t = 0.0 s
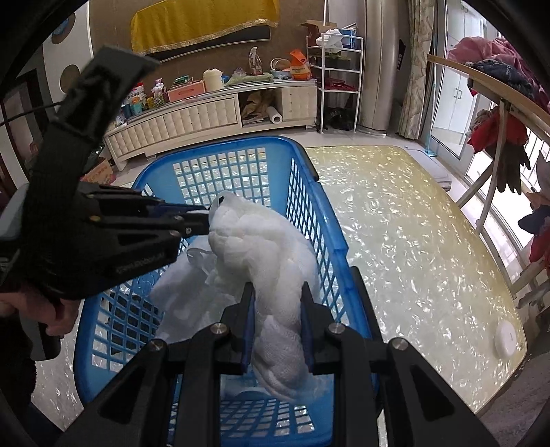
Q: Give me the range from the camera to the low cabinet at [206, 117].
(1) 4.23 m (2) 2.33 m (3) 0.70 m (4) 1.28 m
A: 4
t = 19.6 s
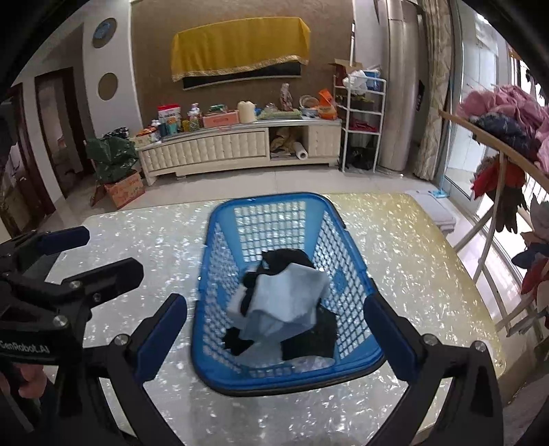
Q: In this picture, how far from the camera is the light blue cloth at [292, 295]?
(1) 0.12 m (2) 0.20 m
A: 2
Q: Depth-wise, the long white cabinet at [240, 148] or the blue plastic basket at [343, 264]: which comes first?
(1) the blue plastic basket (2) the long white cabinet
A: 1
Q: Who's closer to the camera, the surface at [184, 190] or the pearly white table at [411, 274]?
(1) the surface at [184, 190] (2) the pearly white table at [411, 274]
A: 2
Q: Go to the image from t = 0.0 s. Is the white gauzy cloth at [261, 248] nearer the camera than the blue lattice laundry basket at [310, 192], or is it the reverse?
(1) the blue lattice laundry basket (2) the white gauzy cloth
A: 2
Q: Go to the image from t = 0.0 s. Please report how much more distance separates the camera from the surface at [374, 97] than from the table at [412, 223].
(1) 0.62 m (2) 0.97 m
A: 2
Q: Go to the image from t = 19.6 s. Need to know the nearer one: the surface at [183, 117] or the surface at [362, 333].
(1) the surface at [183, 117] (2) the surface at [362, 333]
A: 2
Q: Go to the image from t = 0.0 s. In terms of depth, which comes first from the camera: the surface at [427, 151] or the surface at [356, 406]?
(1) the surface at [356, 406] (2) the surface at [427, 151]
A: 1
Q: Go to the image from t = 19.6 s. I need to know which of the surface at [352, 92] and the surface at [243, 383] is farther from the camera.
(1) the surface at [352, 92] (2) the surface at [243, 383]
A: 1
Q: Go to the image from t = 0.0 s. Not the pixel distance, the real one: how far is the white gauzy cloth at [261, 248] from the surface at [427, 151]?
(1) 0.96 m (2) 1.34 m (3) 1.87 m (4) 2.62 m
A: 3
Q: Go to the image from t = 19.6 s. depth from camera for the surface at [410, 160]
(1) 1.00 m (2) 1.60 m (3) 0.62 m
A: 2
